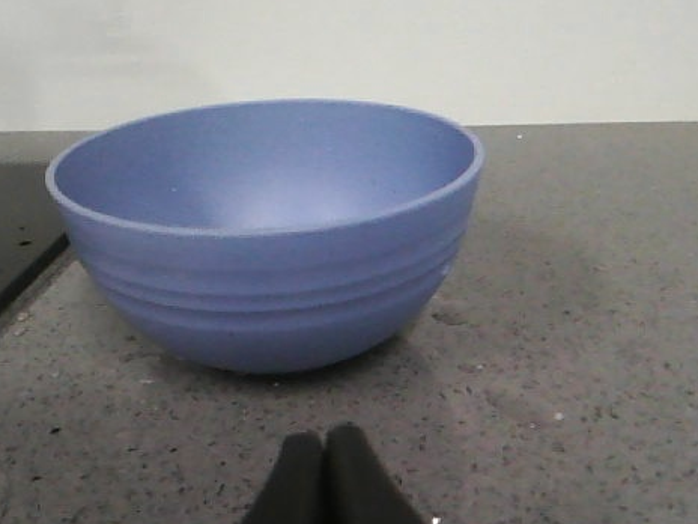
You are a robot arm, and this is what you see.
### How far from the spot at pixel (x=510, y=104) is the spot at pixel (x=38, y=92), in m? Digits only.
0.355

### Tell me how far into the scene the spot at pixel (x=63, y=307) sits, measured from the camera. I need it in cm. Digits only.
31.2

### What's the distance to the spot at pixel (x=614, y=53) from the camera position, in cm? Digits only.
53.1

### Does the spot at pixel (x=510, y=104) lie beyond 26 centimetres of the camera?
yes

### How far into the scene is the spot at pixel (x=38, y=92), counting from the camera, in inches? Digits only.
22.1

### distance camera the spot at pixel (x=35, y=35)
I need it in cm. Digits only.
54.1

